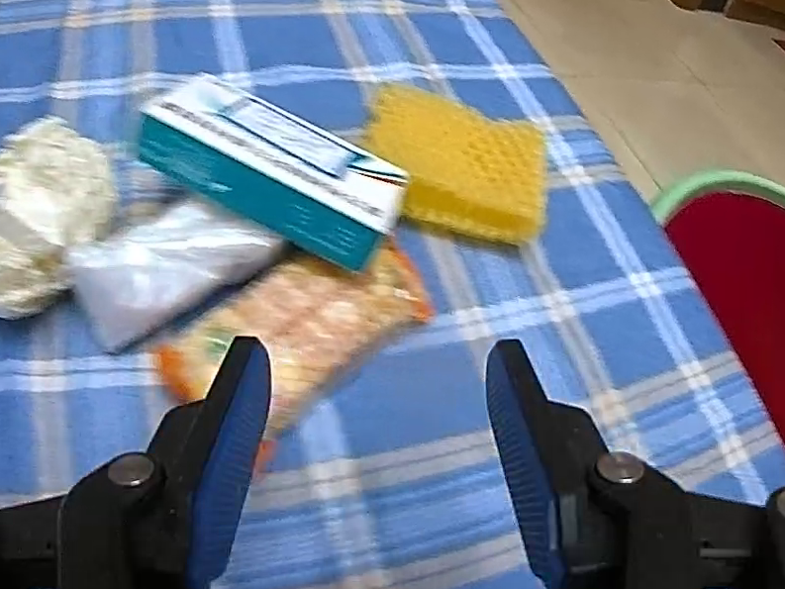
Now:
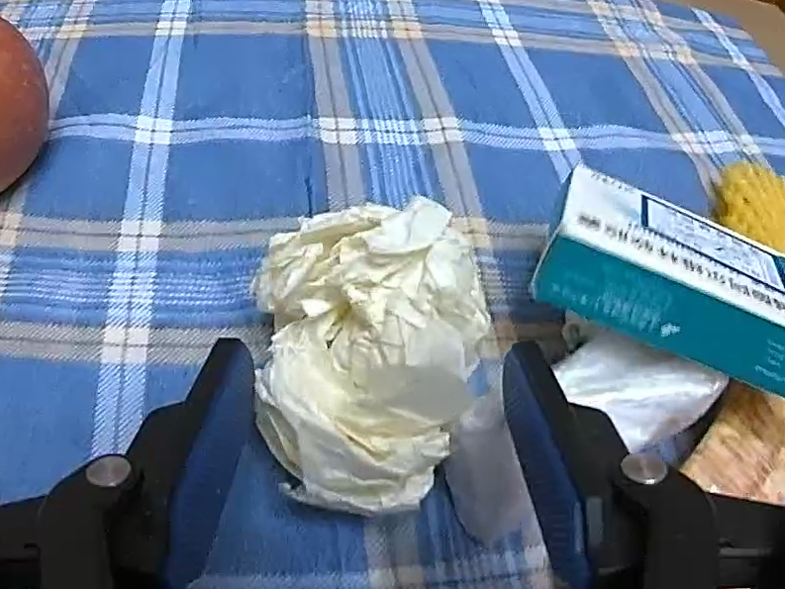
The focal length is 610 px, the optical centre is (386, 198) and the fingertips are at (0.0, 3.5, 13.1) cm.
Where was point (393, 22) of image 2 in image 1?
[132, 9]
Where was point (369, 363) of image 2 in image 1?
out of view
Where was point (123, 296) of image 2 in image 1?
out of view
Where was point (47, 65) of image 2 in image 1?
out of view
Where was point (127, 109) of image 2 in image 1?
out of view
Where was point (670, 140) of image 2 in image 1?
[346, 72]
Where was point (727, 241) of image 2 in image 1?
[304, 134]
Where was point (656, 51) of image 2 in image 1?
[363, 7]
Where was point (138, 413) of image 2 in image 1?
out of view
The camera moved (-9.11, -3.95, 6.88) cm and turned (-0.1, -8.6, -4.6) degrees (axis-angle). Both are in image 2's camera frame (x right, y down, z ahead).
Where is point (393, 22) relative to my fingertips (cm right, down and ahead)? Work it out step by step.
In image 1: (132, 9)
Lens distortion: too large to triangulate
Depth by eye ≈ 26.8 cm
Right of the camera ≈ 0.3 cm
Down from the camera ≈ -8.0 cm
From the fingertips = (right, down, depth) − fingertips = (0.3, -8.0, 26.8) − (0.0, 3.5, 13.1) = (0.3, -11.5, 13.7) cm
Would closing now pinch that exact spot? no
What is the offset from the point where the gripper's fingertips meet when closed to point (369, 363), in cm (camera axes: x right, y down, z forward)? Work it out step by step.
In image 1: out of view, so can't triangulate
Depth by eye ≈ 11.4 cm
Right of the camera = (x − centre x) × depth / focal length = (369 − 386) × 11.4 / 610 = -0.3 cm
Down from the camera = (y − centre y) × depth / focal length = (363 − 198) × 11.4 / 610 = 3.1 cm
From the fingertips = (right, down, depth) − fingertips = (-0.3, 3.1, 11.4) − (0.0, 3.5, 13.1) = (-0.3, -0.4, -1.7) cm
Would closing now pinch that exact spot? yes
